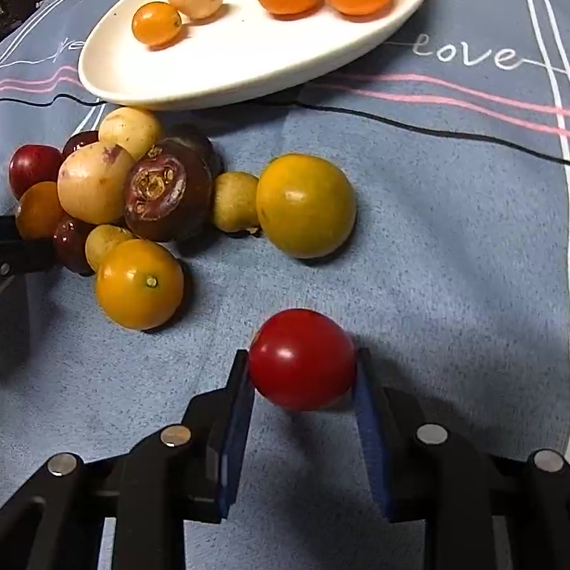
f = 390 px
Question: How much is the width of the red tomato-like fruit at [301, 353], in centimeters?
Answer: 3.0 centimeters.

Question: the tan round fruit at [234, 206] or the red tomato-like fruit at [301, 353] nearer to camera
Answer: The red tomato-like fruit.

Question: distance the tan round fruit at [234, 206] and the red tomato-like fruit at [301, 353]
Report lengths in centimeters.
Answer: 7.9 centimeters.

